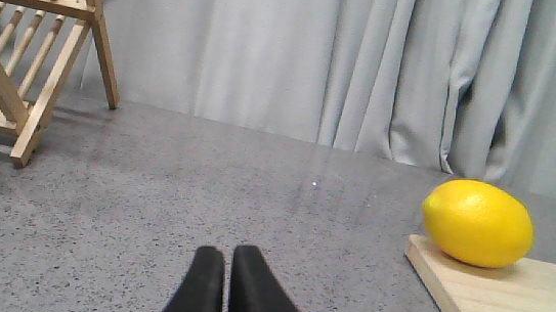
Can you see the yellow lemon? Yes.
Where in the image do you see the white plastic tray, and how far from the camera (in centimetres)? No white plastic tray visible.
